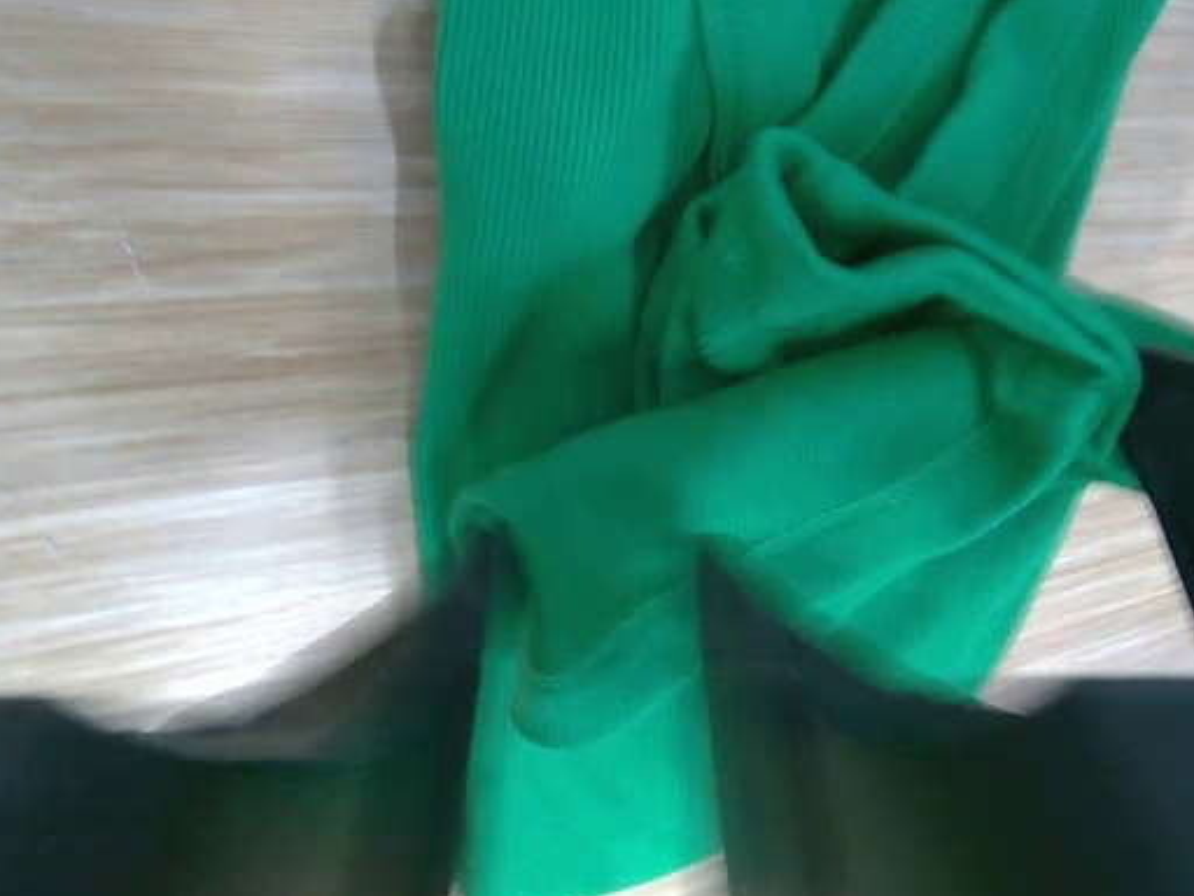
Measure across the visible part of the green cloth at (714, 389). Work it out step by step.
Actual size ≈ 12.7 cm
Opposite edges: (427, 380), (1129, 403)
Size in the image = sqrt((1129 - 427)^2 + (403 - 380)^2) = 702 px
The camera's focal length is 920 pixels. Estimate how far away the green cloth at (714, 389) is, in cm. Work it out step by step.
Depth = focal length * actual size / size in the image = 920 * 12.7 / 702 = 16.6 cm
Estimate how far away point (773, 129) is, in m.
0.159
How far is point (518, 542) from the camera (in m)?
0.146
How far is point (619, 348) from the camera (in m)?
0.168
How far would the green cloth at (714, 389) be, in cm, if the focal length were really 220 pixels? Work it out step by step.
Depth = focal length * actual size / size in the image = 220 * 12.7 / 702 = 4.0 cm
